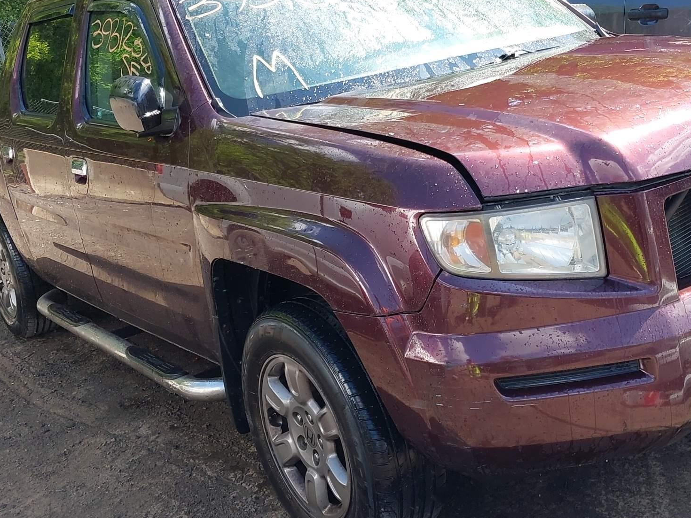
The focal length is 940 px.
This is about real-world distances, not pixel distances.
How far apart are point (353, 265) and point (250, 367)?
2.58 feet

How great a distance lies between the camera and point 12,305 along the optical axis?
5.73 metres

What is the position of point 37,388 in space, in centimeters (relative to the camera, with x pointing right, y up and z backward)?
(-159, -67, -503)

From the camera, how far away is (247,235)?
9.69 ft

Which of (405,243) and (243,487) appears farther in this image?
(243,487)

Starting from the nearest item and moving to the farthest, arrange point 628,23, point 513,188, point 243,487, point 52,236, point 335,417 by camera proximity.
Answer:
point 513,188
point 335,417
point 243,487
point 52,236
point 628,23

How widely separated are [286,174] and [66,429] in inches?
88.9

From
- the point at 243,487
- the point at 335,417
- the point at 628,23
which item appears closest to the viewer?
the point at 335,417

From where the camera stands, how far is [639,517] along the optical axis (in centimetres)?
303

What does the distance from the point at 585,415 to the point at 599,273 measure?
36 centimetres

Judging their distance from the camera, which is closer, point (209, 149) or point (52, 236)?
point (209, 149)

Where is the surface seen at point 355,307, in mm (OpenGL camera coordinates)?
(27, -129, -2547)

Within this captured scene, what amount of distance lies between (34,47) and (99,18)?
3.40 ft

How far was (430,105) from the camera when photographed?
111 inches

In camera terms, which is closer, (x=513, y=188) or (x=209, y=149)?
(x=513, y=188)

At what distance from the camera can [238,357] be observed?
3.37 m

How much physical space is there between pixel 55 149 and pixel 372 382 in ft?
7.83

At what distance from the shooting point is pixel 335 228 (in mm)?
2611

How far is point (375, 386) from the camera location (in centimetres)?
260

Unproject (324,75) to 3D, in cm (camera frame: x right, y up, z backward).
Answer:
(-8, 65, -329)

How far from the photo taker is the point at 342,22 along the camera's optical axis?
347 centimetres

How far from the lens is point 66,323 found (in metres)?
4.75

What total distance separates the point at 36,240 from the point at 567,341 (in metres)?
3.43
